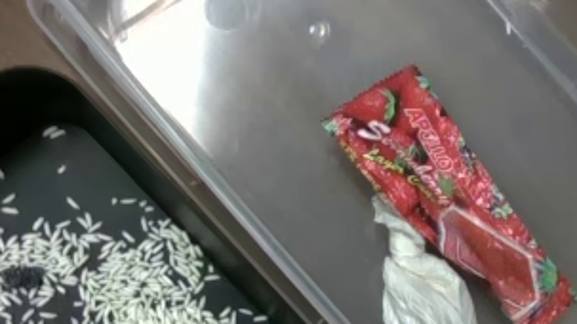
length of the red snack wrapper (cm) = 13.4
